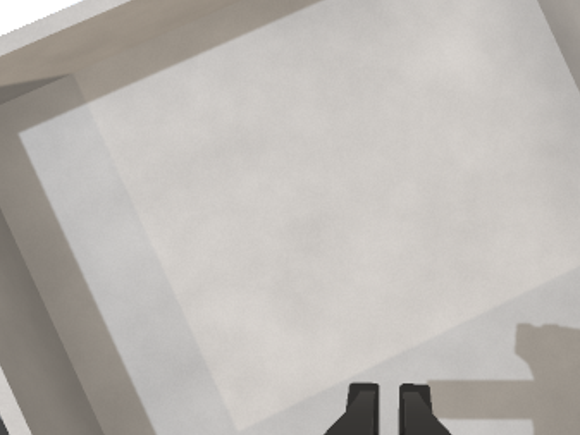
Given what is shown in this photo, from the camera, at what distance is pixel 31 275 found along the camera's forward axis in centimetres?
34.2

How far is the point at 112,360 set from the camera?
0.34m

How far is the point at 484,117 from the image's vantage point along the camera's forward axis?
0.34 metres

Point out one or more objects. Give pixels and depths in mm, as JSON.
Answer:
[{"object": "bin", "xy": [365, 226], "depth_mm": 340}]

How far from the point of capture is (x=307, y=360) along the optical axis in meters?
0.34

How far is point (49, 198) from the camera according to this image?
13.42 inches

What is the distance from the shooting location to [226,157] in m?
0.34

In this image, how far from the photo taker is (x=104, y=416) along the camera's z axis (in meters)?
0.34

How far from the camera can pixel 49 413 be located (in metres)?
0.30
